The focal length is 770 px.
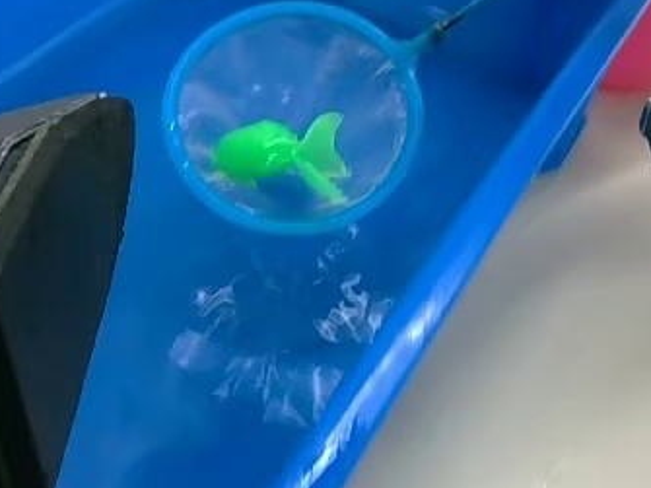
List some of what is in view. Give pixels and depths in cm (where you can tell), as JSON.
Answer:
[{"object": "green toy fish", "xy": [276, 152], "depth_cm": 21.8}, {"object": "net", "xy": [292, 113]}]

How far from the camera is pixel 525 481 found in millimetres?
211

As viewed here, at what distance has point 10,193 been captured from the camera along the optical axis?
64mm

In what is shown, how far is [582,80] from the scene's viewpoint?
0.213m

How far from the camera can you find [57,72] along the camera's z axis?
270mm

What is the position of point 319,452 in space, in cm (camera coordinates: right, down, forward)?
(-0.1, 3.8, 14.5)

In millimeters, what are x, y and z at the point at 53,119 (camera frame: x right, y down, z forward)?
(-26, -12, 74)

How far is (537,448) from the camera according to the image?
21.7 centimetres

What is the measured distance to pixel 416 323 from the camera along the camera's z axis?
0.164 metres

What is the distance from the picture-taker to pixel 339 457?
14.5cm

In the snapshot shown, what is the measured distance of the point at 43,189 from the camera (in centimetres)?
6.6
